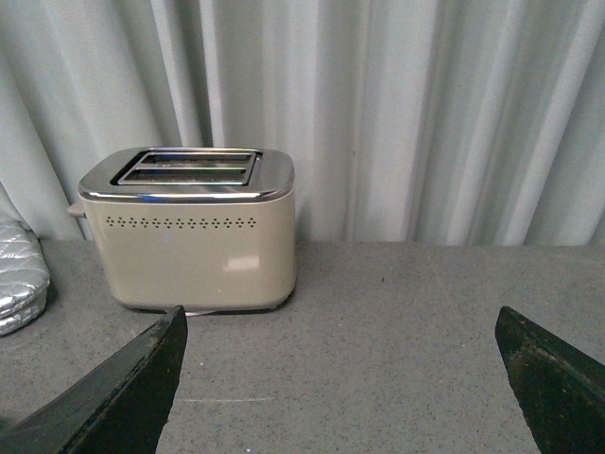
Operator: please estimate depth for the toaster located at x=192, y=224
I need it in inches. Digits only.
Robot: 16.6
Operator: In which direction and by how much should the end effector translate sideways to align with the toaster located at x=192, y=224 (inches)?
Robot: 5.2 left
